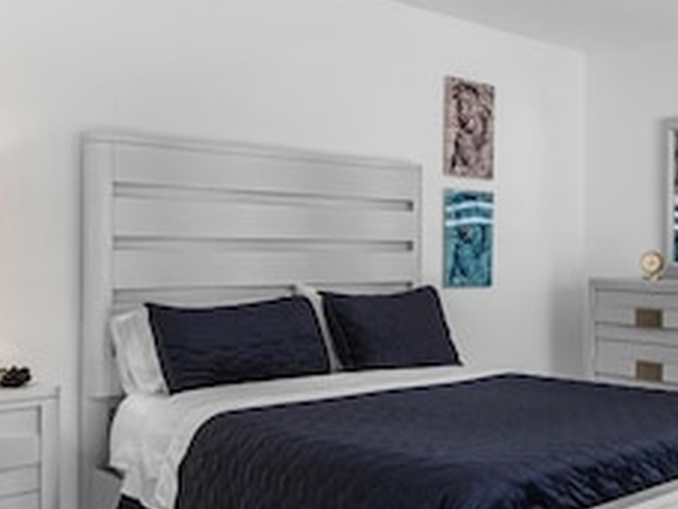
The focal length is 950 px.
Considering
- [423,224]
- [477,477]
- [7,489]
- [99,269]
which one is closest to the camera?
[477,477]

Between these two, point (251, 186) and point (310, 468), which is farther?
point (251, 186)

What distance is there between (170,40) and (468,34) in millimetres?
1718

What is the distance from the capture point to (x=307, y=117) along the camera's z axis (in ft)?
14.9

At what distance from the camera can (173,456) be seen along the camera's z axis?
3289 mm

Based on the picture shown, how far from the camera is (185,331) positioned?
370 cm

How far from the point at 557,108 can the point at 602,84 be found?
331 millimetres

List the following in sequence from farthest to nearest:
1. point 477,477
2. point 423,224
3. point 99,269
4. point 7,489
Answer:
point 423,224, point 99,269, point 7,489, point 477,477

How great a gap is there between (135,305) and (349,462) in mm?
1693

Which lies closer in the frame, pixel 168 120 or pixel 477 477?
pixel 477 477

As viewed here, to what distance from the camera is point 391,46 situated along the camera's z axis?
4.83 meters

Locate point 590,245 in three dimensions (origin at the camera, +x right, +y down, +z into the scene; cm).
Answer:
(154, -5, 566)

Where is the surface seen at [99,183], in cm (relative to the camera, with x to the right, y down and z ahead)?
(-86, -27, 388)

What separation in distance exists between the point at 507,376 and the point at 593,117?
2374 millimetres

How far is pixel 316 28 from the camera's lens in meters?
4.58

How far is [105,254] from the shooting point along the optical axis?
391 cm

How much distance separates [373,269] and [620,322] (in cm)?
137

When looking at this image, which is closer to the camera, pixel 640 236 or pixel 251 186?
pixel 251 186

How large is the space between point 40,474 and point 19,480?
2.3 inches

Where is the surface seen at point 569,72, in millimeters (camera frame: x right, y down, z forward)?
(1409, -1119, 5654)

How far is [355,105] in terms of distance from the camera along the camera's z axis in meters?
4.70

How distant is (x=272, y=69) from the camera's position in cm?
444

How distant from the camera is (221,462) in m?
3.02
